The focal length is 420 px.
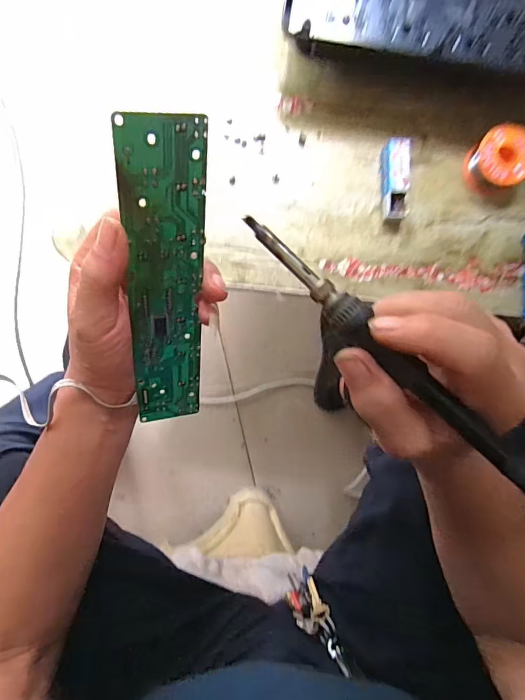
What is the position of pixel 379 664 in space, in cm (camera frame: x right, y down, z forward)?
(11.6, 31.9, 42.6)

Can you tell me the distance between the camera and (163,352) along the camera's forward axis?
285 mm

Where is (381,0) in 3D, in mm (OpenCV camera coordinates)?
(104, -313, 402)

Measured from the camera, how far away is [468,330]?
0.648 feet

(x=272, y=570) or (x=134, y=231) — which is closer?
(x=134, y=231)

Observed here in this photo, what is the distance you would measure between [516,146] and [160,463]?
761mm

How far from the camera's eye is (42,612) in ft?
0.98

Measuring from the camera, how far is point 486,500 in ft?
1.00

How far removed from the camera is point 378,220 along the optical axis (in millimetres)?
443

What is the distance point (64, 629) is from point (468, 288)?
48.4cm

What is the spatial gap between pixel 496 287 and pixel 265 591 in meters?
0.47

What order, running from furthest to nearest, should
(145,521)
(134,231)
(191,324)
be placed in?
1. (145,521)
2. (191,324)
3. (134,231)

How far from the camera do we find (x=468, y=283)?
45.0cm

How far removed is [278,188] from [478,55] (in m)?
0.21

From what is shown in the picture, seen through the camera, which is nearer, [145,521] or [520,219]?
[520,219]

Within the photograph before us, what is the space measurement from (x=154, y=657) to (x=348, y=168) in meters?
0.55

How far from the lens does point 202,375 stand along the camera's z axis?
0.88 metres

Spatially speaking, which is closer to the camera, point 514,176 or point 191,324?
point 191,324

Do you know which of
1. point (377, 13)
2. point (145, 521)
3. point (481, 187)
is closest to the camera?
point (377, 13)

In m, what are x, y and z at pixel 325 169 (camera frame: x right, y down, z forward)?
(0.061, -0.183, 0.445)

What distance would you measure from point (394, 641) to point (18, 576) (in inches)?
13.95

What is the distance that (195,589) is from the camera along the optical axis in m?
0.49

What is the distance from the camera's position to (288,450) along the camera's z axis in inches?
35.52
